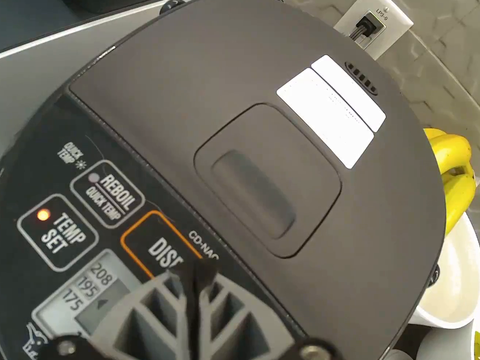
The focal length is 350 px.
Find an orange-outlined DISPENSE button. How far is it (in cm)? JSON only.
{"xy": [152, 240], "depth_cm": 12.0}
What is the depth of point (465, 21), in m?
0.368
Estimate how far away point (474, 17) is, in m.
0.359
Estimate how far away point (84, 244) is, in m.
0.114
